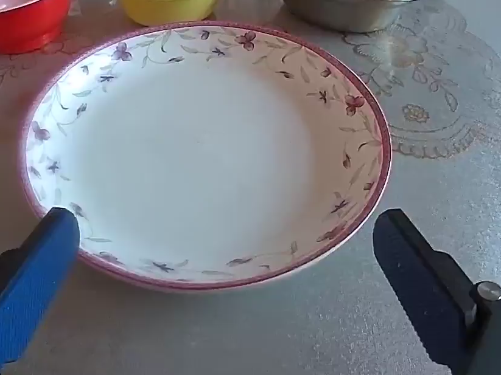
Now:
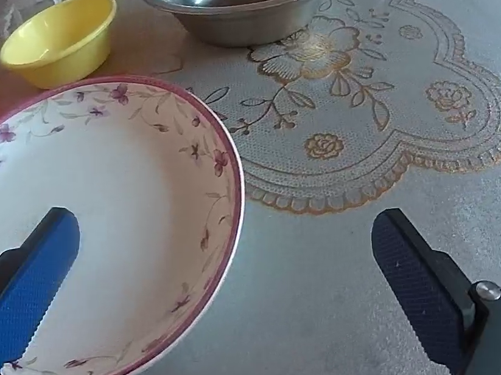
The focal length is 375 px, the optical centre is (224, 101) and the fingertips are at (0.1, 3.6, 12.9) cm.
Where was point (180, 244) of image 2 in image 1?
[322, 164]
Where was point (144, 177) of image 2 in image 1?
[276, 110]
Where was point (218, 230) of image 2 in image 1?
[359, 154]
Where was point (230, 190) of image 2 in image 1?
[369, 124]
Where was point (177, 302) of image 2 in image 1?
[334, 205]
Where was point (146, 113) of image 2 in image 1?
[271, 61]
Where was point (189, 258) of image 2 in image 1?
[334, 174]
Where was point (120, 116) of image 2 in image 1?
[243, 60]
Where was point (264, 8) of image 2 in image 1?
[376, 0]
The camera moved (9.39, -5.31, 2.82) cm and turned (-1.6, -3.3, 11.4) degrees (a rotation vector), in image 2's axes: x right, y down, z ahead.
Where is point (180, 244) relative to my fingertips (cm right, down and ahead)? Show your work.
Same point in image 1: (322, 164)
Lens distortion: small
Without the rotation = (322, 164) rotated by (1.6, 3.3, -11.4) degrees = (355, 131)
Parallax in x = 355 - 180 = 175 px
Pixels from centre = 355 - 224 = 131 px
Depth = (focal length × move right - pixels from centre × move ahead) / parallax = (375 × 9.39 - 131 × 2.82) / 175 = (3521.25 - 369.42) / 175 = 3151.83 / 175 = 18.0 cm
Right of the camera ≈ -2.2 cm
Down from the camera ≈ 7.3 cm
Offset = (right, down, depth) - fingertips = (-2.2, 7.3, 18.0) - (0.1, 3.6, 12.9) = (-2.3, 3.7, 5.1) cm
Between the fingers? no
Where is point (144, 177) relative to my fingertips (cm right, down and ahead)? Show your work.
Same point in image 1: (276, 110)
Lens distortion: small
Without the rotation = (276, 110) rotated by (1.6, 3.3, -11.4) degrees = (298, 87)
Parallax in x = 298 - 144 = 154 px
Pixels from centre = 298 - 224 = 74 px
Depth = (focal length × move right - pixels from centre × move ahead) / parallax = (375 × 9.39 - 74 × 2.82) / 154 = (3521.25 - 208.68) / 154 = 3312.57 / 154 = 21.5 cm
Right of the camera ≈ -4.7 cm
Down from the camera ≈ 4.5 cm
Offset = (right, down, depth) - fingertips = (-4.7, 4.5, 21.5) - (0.1, 3.6, 12.9) = (-4.8, 0.9, 8.6) cm
Between the fingers? no
